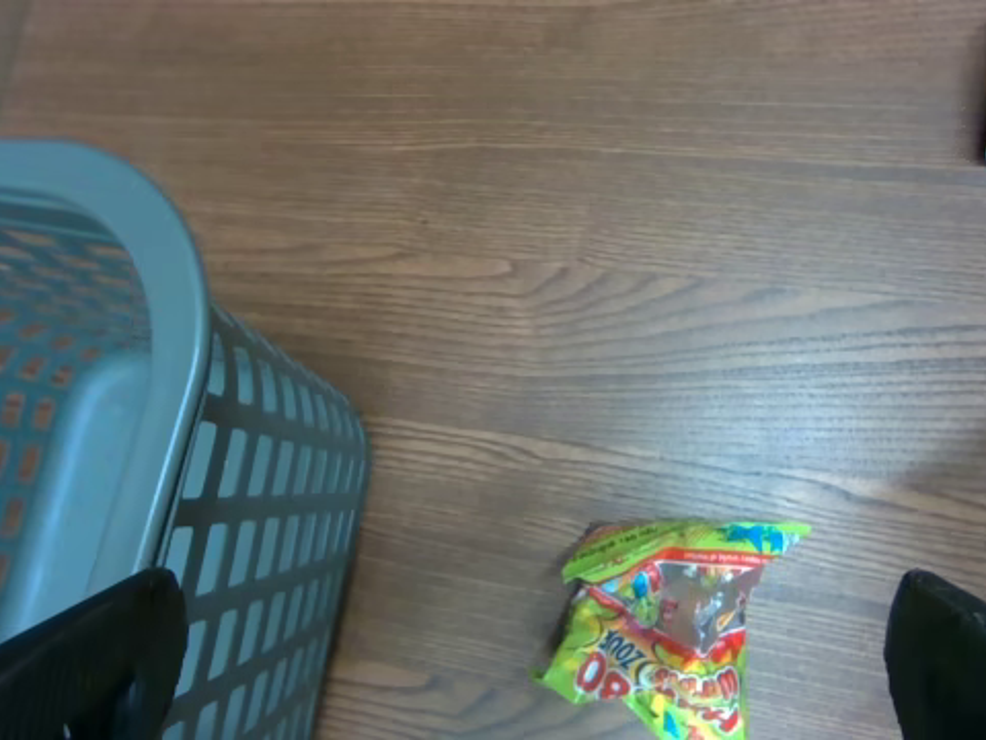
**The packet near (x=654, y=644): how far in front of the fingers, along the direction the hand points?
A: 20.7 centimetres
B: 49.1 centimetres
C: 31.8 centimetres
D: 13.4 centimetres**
A

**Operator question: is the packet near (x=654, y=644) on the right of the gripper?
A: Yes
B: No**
A

